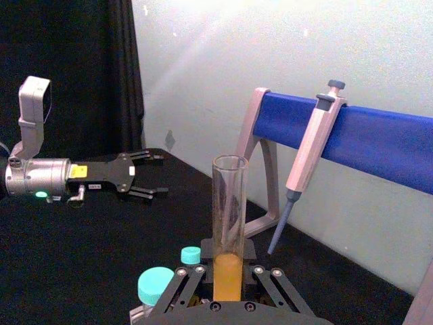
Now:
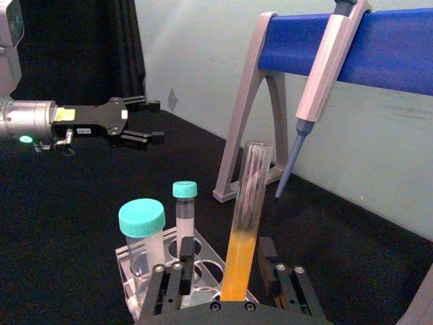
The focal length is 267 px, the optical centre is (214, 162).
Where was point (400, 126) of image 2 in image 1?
[376, 188]
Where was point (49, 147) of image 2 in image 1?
[59, 198]
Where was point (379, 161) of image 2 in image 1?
[359, 217]
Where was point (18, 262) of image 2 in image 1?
[29, 315]
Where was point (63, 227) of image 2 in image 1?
[71, 276]
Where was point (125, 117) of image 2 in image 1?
[133, 173]
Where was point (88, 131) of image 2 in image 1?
[99, 187]
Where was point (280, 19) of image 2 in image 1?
[272, 96]
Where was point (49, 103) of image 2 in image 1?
[65, 161]
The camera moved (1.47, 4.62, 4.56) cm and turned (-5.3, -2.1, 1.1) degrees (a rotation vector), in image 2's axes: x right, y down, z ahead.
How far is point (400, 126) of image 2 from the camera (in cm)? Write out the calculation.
Match in image 1: (376, 188)
Lens distortion: small
Without the rotation = (376, 188) rotated by (5.3, 2.1, -1.1) degrees = (389, 160)
Parallax in y = 160 - 126 = 34 px
Pixels from centre = 160 - 162 = -2 px
Depth = (focal length · move down - pixels from centre · move ahead) / parallax = (267 · 4.62 - (-2) · 4.56) / 34 = (1233.54 - (-9.12)) / 34 = 1242.66 / 34 = 36.5 cm
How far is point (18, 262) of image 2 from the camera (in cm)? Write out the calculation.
Match in image 1: (29, 315)
Lens distortion: small
Without the rotation = (29, 315) rotated by (5.3, 2.1, -1.1) degrees = (54, 284)
Parallax in x = 54 - 18 = 36 px
Pixels from centre = 54 - 214 = -160 px
Depth = (focal length · move right - pixels from centre · move ahead) / parallax = (267 · 1.47 - (-160) · 4.56) / 36 = (392.49 - (-729.6)) / 36 = 1122.09 / 36 = 31.2 cm
